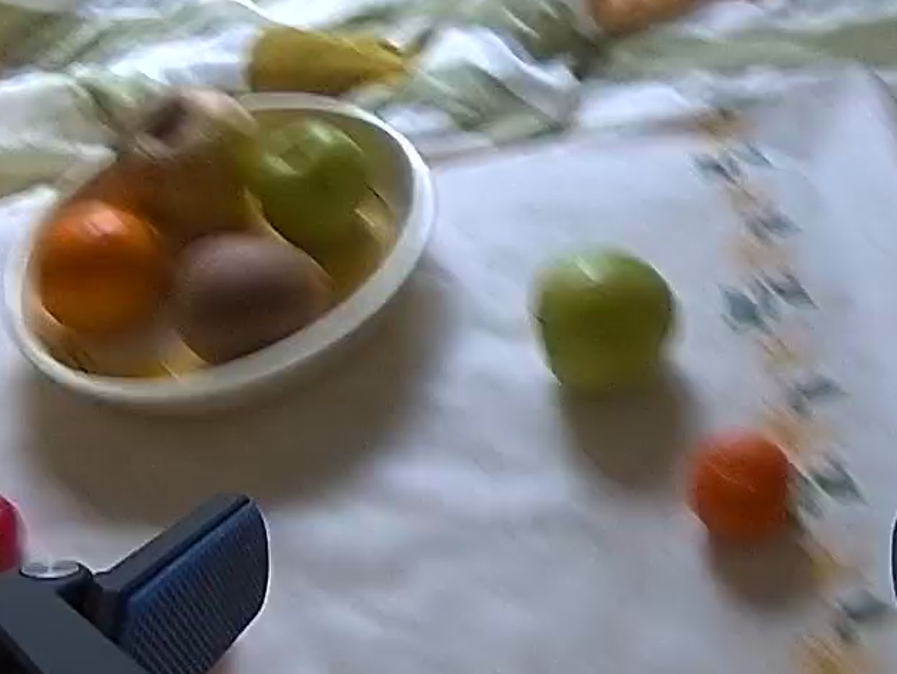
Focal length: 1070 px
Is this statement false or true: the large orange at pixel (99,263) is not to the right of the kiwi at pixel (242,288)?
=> true
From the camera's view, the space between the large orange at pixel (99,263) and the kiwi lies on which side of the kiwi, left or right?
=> left
